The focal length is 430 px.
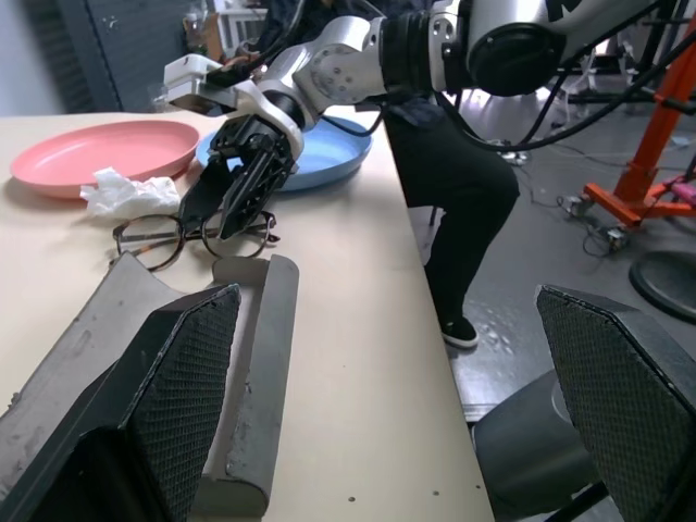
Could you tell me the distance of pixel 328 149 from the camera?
0.51 metres

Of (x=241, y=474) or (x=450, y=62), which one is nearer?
(x=241, y=474)

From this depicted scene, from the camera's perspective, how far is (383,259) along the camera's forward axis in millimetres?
332

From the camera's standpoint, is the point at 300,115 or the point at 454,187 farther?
the point at 454,187

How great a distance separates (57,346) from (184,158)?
291mm

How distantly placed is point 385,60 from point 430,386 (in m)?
0.26

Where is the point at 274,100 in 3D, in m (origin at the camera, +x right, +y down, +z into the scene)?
(-0.061, -0.140, 0.365)

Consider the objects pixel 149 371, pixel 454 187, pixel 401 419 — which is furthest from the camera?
pixel 454 187

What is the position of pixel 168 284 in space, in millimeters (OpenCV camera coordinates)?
(-127, 14, 307)

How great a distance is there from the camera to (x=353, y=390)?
0.23 metres

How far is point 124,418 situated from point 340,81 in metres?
0.36

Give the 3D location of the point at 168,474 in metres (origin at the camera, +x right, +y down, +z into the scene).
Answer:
(-0.027, 0.032, 0.065)

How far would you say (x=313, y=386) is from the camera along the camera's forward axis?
229 millimetres

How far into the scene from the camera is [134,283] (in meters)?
0.28

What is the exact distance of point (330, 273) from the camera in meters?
0.32

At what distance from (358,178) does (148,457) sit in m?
0.41

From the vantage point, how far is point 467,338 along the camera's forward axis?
4.024 ft

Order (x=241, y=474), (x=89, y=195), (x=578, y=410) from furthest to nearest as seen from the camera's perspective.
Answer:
(x=89, y=195)
(x=241, y=474)
(x=578, y=410)

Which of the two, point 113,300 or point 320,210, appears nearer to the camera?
point 113,300

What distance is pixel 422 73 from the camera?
34.6 centimetres

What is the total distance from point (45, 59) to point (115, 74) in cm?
16.7

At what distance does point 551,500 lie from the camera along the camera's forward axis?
0.37m

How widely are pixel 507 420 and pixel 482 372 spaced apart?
2.568ft
